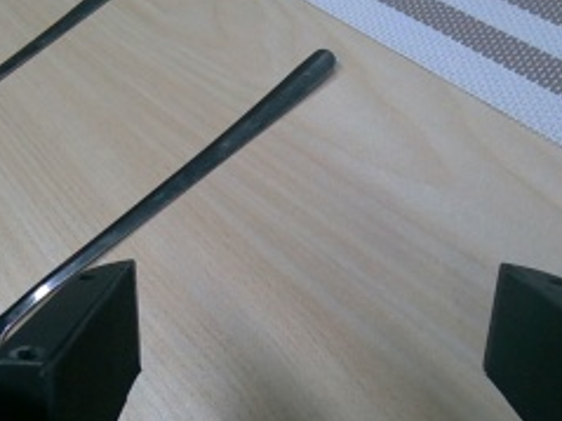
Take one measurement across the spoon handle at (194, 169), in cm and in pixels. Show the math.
Real size: about 13.4 cm
Endpoints: (3, 329), (332, 55)
Size in pixels = sqrt((332 - 3)^2 + (329 - 55)^2) = 428 px
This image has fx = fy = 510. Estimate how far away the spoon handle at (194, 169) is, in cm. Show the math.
Depth = focal length * real size / size in pixels = 510 * 13.4 / 428 = 16.0 cm
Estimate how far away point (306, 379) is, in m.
0.127
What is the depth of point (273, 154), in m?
0.159
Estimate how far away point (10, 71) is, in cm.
20.4
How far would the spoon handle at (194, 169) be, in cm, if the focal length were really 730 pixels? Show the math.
Depth = focal length * real size / size in pixels = 730 * 13.4 / 428 = 22.9 cm
